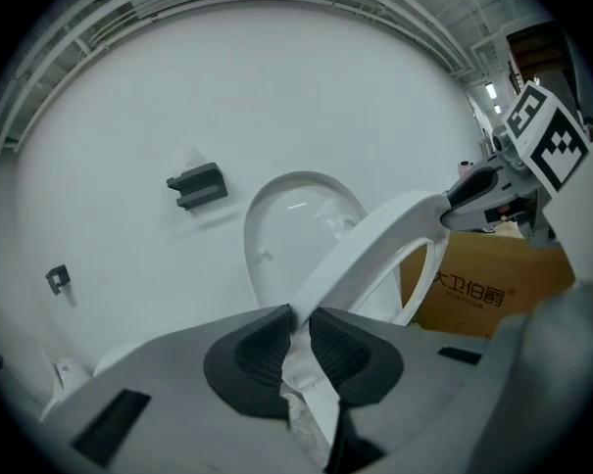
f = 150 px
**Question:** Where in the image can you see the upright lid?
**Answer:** [280, 228]

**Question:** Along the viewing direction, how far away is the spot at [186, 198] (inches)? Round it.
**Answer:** 15 in

